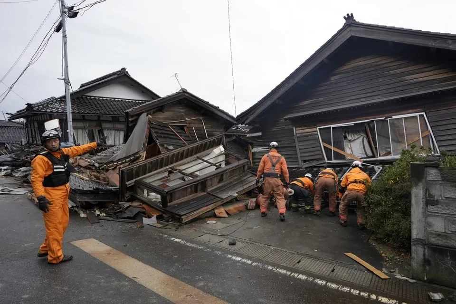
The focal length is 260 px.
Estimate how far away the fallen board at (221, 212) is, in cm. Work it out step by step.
Opposite edges: (214, 212), (226, 212)
Real span ≈ 29.6 cm
Span in the image = 226 - 214 = 12 px
Distance from the camera = focal length * real span / span in the image = 260 * 29.6 / 12 = 641.3 cm
